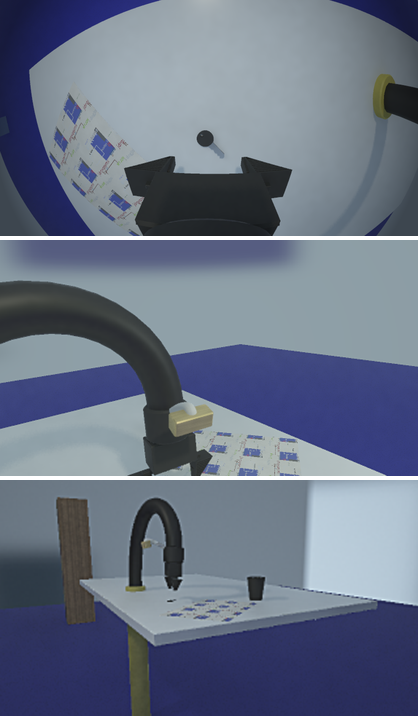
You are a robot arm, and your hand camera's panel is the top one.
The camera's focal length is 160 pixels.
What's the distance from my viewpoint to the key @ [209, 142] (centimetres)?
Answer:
From where the picture was taken, the key @ [209, 142] is about 19.8 cm away.
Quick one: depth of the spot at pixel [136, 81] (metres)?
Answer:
From the viewpoint of this photo, the spot at pixel [136, 81] is 0.183 m away.
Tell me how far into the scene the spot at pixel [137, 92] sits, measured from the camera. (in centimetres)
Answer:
The spot at pixel [137, 92] is at a depth of 18.6 cm.
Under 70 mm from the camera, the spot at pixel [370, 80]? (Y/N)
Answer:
N
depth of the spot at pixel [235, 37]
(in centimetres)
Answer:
In this image, the depth of the spot at pixel [235, 37] is roughly 16.9 cm.
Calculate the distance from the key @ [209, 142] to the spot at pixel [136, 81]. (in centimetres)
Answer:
The straight-line distance between the key @ [209, 142] and the spot at pixel [136, 81] is 12.1 cm.
